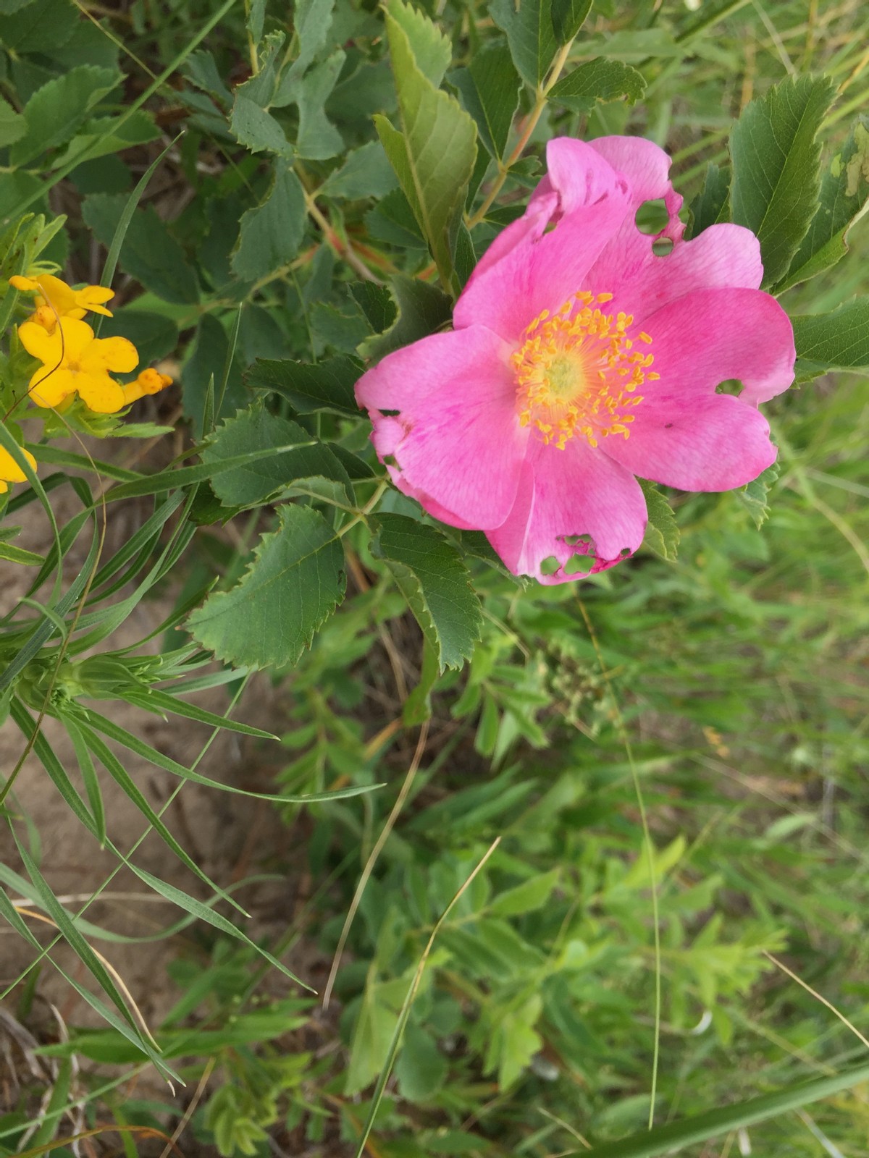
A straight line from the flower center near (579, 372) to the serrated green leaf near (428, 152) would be 1.7 in long.
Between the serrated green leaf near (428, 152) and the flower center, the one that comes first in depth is the serrated green leaf.
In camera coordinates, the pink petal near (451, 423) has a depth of 6.1 in.
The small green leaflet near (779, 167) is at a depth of 6.1 in.
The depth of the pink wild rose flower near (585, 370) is 6.6 in.
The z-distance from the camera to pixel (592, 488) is 6.4 in.
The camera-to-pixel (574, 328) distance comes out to 6.3 in.
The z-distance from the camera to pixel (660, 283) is 6.2 in.
